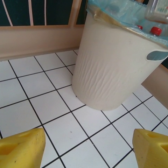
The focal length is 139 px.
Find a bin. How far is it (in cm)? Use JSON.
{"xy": [112, 70], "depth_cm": 35.5}
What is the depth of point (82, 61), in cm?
40.0
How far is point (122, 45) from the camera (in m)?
0.30
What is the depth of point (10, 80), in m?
0.46
